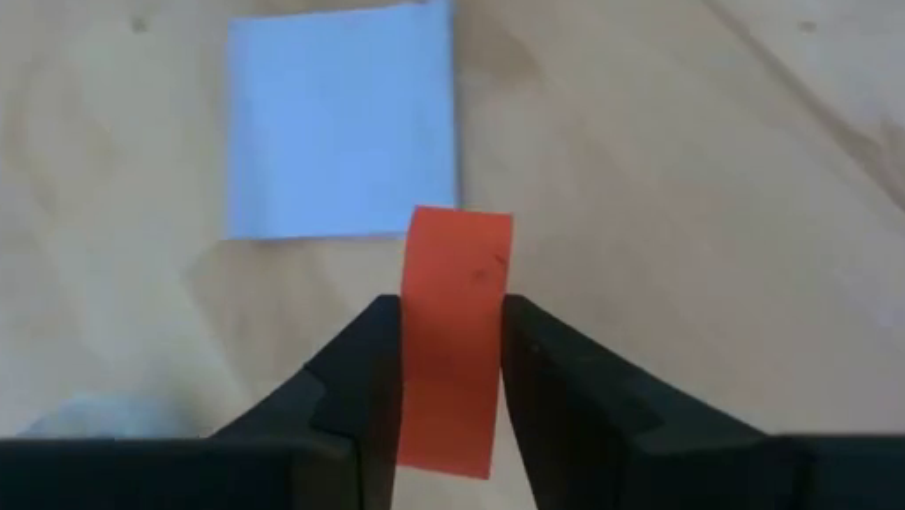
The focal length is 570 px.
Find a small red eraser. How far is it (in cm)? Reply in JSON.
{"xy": [454, 334], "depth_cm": 10.1}
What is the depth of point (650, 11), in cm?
16.8
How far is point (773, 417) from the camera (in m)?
0.15
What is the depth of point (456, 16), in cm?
18.5
